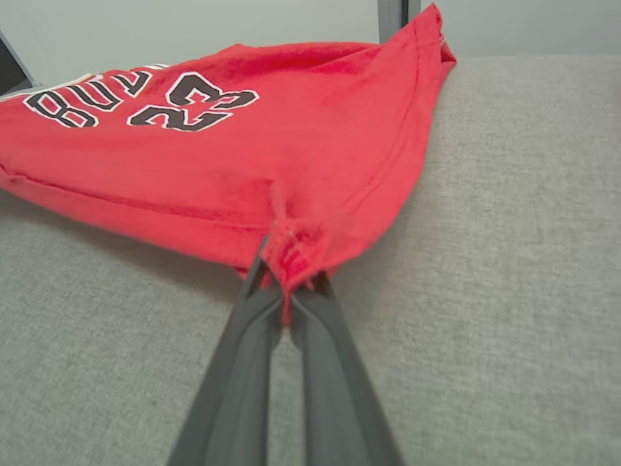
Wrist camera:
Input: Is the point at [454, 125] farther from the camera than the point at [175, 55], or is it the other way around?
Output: the point at [175, 55]
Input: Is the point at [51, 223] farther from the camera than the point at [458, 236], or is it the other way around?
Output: the point at [51, 223]
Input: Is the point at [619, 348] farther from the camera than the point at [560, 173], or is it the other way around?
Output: the point at [560, 173]
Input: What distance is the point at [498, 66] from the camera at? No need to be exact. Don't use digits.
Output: twenty-nine centimetres
